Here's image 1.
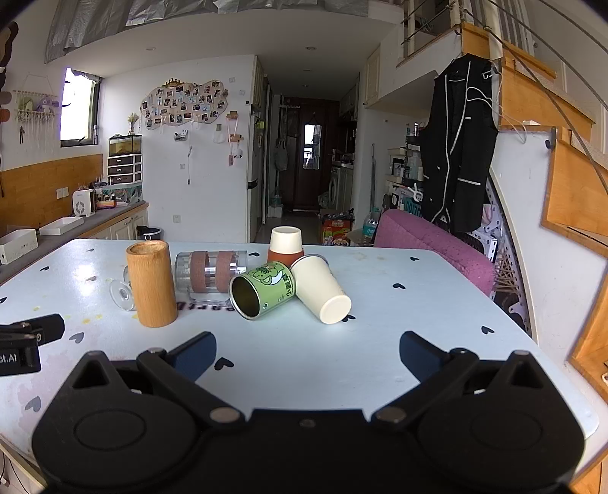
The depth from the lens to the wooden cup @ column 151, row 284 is 0.4 metres.
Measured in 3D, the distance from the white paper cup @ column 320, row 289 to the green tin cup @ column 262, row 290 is 0.1 metres.
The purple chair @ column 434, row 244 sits 0.9 metres from the camera.
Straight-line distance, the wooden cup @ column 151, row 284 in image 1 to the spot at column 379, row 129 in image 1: 2.5 metres.
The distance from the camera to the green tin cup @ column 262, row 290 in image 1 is 0.4 metres.
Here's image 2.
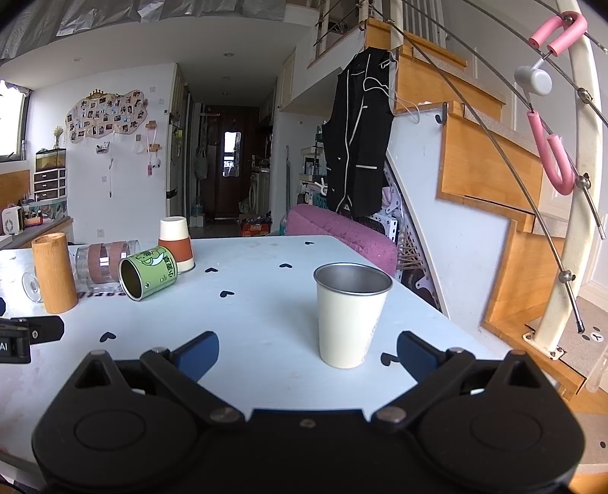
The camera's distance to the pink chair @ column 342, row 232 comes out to 0.9 metres.
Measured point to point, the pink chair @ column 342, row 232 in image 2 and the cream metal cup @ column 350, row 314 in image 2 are 0.6 metres apart.
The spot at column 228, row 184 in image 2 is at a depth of 4.2 metres.
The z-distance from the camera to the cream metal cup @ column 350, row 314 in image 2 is 0.3 metres.
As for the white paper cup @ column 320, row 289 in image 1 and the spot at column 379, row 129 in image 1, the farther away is the spot at column 379, row 129 in image 1.
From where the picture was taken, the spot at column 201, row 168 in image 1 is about 2.4 metres away.
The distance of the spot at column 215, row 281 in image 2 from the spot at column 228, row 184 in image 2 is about 4.1 metres.
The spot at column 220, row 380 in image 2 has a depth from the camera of 0.3 metres.
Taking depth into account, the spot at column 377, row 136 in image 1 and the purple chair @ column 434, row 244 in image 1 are 1.8 metres apart.
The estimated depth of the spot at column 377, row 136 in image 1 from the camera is 2.3 metres.
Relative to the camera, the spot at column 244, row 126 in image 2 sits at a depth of 4.1 metres.
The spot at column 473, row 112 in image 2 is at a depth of 0.5 metres.
